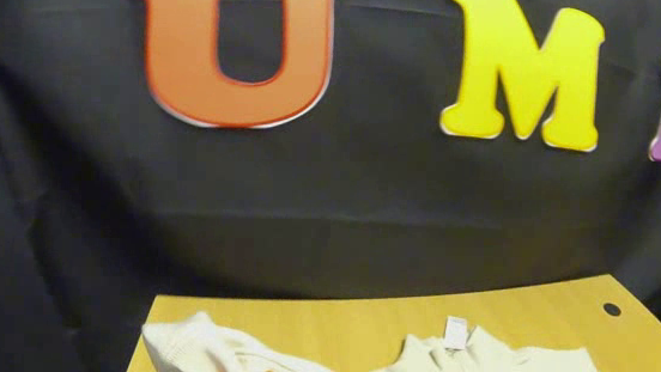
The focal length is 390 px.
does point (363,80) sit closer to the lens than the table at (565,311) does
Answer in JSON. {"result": true}
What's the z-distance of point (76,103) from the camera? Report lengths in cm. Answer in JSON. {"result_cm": 48.1}
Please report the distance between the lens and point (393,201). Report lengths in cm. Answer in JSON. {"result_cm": 62.7}
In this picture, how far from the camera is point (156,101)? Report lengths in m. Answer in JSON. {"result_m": 0.527}
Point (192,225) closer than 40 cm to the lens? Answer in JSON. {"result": false}
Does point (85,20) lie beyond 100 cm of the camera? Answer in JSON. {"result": false}
